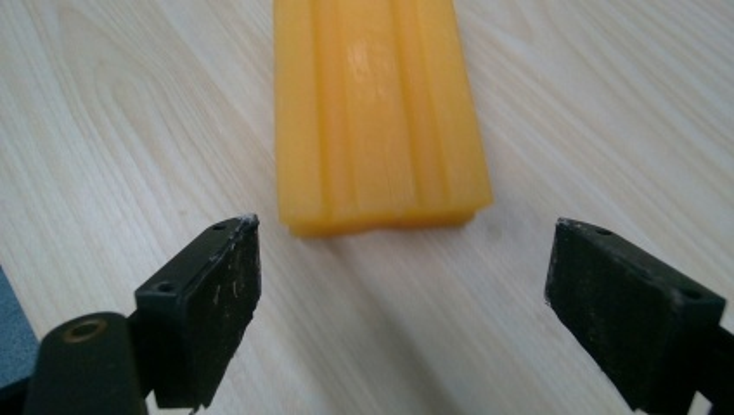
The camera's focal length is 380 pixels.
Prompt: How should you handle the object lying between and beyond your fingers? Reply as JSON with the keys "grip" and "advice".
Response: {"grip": "across the two long sides", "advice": "Move forward until the fingers are on either side of it, close gently, check that it isn't slipping, then lift slowly."}

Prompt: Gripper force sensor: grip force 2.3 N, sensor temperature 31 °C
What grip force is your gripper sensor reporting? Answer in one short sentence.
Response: The sensor is reporting a grip force of 2.3 N.

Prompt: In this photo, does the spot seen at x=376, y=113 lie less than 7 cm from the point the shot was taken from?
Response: no

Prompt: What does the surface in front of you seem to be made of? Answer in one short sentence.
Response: It seems to be made of wood or a wood-look laminate with a pale grain.

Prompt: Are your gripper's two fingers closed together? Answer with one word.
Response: No

